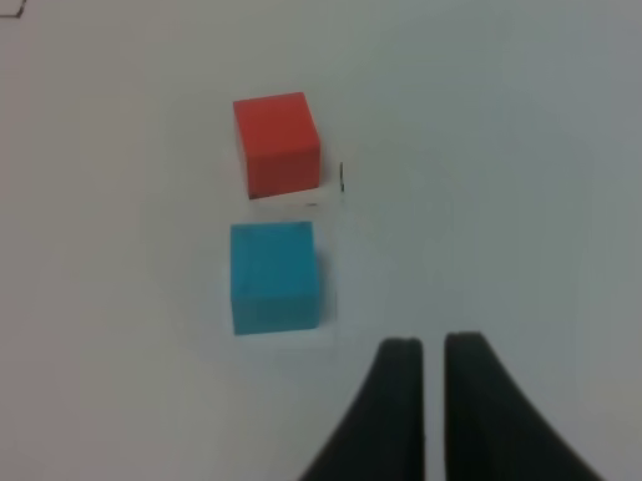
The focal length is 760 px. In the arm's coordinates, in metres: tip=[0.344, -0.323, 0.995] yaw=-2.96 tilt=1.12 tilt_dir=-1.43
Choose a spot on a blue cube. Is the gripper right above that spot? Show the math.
Blue cube: pixel (276, 288)
Spot straight below the gripper: below the image
Gap right in the image ≈ -0.038 m
Gap up in the image ≈ 0.141 m
Image right, in the arm's axes = (cos(yaw), sin(yaw)) = (cos(-2.96), sin(-2.96)) = (-0.984, -0.181)
Image up, in the arm's axes = (-sin(yaw), cos(yaw)) = (0.181, -0.984)
Move = gap right × image right + gap up × image up = -0.038 × (-0.984, -0.181) + 0.141 × (0.181, -0.984) = (0.063, -0.132) m
New position = tip + move = (0.344, -0.323) + (0.063, -0.132) = (0.407, -0.455) m
Distance to move = √(0.063² + (-0.132)²) = 0.146 m
Lined up (within 0.02 m)? 0.146 ≥ 0.02, so no
